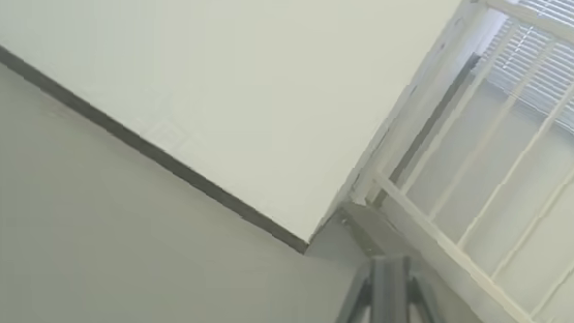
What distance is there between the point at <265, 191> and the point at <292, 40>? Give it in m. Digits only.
0.43
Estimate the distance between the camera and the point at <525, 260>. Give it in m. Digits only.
1.44
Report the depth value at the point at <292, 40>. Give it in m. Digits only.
1.41
